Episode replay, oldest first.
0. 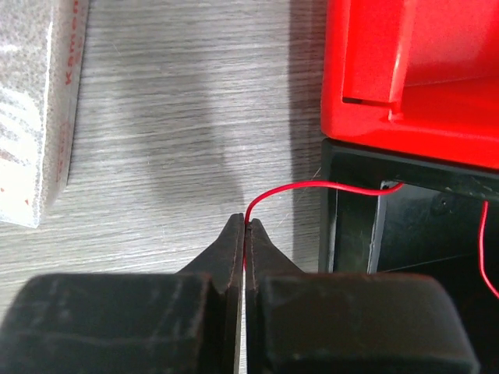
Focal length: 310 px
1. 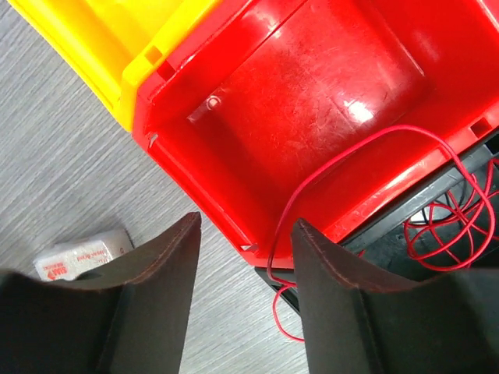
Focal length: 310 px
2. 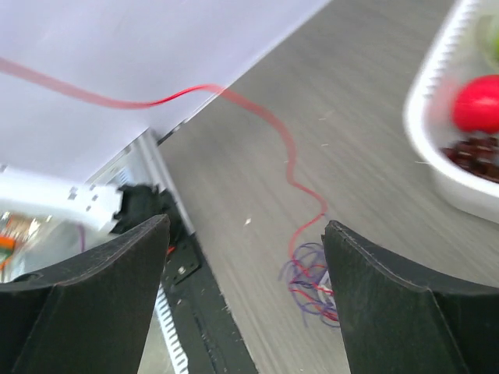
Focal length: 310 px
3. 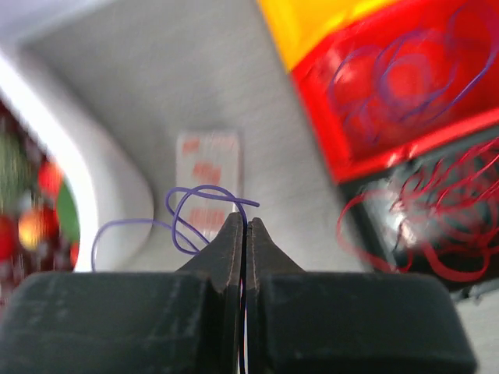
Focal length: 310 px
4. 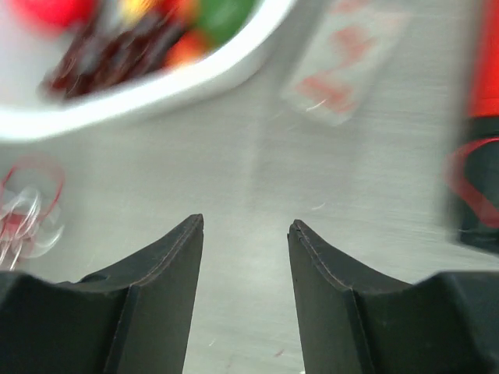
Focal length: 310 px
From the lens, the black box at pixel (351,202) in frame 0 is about 5.1 in away.
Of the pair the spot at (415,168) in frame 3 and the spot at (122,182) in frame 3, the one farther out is the spot at (122,182) in frame 3.
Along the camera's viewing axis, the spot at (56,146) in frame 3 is 8.7 in out.
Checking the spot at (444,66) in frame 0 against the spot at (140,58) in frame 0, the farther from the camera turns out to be the spot at (444,66) in frame 0.
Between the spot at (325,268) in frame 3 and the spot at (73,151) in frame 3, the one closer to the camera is the spot at (73,151) in frame 3.
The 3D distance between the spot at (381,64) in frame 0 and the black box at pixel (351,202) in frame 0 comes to 2.2 in.
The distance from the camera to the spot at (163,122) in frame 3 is 14.2 in.
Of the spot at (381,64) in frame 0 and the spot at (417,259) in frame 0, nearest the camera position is the spot at (381,64) in frame 0.
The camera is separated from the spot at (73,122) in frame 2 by 26.6 in.
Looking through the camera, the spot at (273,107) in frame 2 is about 24.3 in away.
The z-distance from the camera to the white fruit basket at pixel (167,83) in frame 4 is 7.6 in.
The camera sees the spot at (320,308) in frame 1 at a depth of 3.5 in.
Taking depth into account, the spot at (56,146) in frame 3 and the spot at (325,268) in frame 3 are 10.8 in apart.
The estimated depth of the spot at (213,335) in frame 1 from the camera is 10.5 in.
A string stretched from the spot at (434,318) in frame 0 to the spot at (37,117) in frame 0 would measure 4.8 in.
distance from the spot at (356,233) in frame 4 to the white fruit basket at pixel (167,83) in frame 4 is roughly 9.5 in
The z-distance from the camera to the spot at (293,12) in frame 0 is 5.0 in.
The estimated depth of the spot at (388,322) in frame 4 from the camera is 2.0 in.
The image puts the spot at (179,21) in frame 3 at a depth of 14.1 in.
